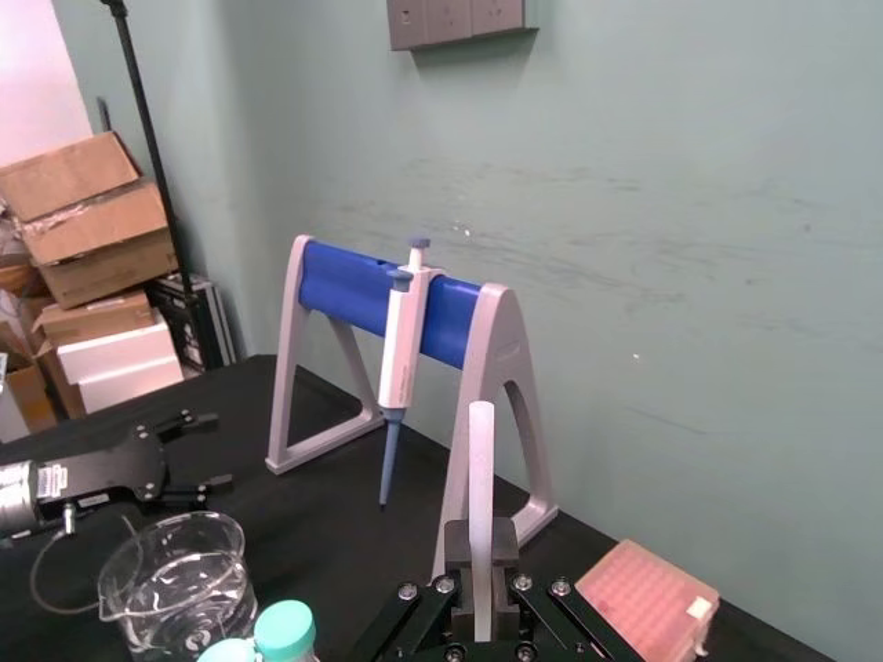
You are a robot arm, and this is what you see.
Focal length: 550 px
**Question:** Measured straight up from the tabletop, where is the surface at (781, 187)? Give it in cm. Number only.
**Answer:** 30.3

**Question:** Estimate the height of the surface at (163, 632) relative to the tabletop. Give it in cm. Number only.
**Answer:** 9.8

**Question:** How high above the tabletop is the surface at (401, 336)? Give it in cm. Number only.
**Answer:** 22.5

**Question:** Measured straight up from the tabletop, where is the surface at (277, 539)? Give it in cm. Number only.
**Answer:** 0.0

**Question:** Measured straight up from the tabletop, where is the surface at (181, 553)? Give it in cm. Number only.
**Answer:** 9.1

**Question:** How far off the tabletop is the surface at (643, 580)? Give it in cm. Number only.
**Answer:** 5.2

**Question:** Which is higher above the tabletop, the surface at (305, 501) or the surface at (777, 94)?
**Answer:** surface at (777, 94)

